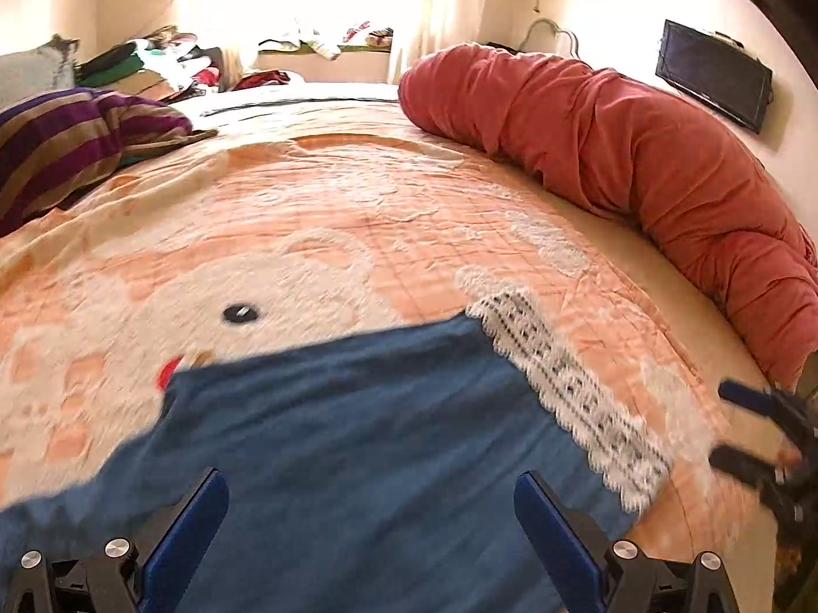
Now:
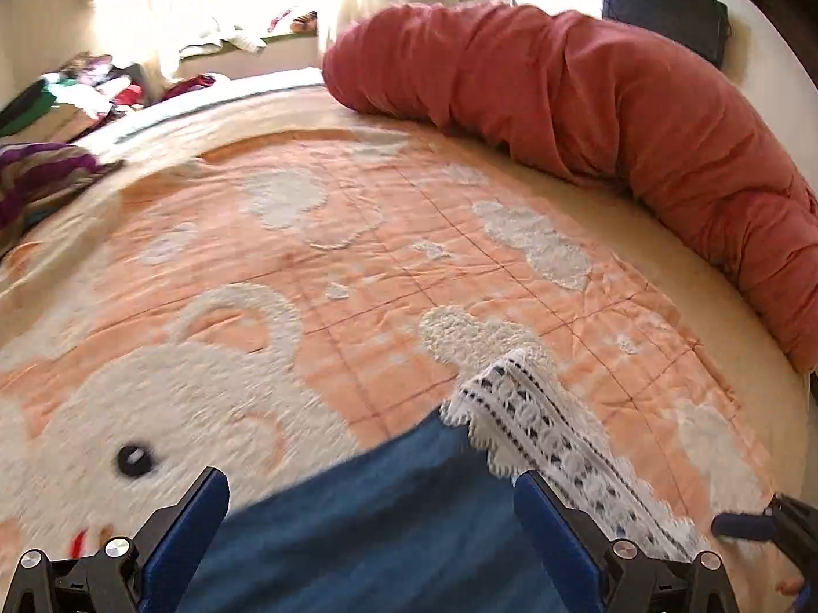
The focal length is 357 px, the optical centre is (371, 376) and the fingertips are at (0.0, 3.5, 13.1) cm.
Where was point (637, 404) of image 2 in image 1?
[607, 346]
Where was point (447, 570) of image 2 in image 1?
[463, 394]
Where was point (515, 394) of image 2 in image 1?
[515, 310]
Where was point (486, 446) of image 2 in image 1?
[493, 334]
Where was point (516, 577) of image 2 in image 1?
[509, 415]
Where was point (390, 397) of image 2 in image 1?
[431, 307]
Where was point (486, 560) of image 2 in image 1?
[489, 395]
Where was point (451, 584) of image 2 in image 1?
[465, 403]
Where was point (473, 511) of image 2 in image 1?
[483, 365]
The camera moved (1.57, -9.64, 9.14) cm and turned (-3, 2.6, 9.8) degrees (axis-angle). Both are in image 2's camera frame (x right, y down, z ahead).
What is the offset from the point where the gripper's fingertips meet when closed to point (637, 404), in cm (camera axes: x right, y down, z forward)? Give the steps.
Match in image 1: (607, 346)
Lens distortion: too large to triangulate
Depth: about 19.6 cm
Right of the camera: about 18.5 cm
Down from the camera: about 2.0 cm
From the fingertips = (right, down, depth) - fingertips = (18.5, 2.0, 19.6) - (0.0, 3.5, 13.1) = (18.5, -1.5, 6.5) cm
If I closed now, would that point be between the fingertips? no
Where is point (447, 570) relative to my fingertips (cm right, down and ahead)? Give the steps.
Match in image 1: (463, 394)
Lens distortion: too large to triangulate
Depth: about 14.0 cm
Right of the camera: about 3.4 cm
Down from the camera: about 8.7 cm
From the fingertips = (right, down, depth) - fingertips = (3.4, 8.7, 14.0) - (0.0, 3.5, 13.1) = (3.4, 5.2, 0.9) cm
If I closed now, would that point be between the fingertips? no
